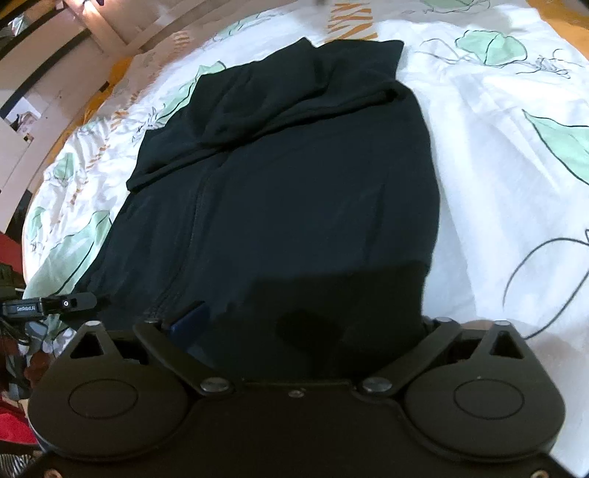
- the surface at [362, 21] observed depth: 36.7 cm.
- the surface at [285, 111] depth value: 26.8 cm.
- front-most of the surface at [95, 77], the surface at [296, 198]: The surface at [296, 198].
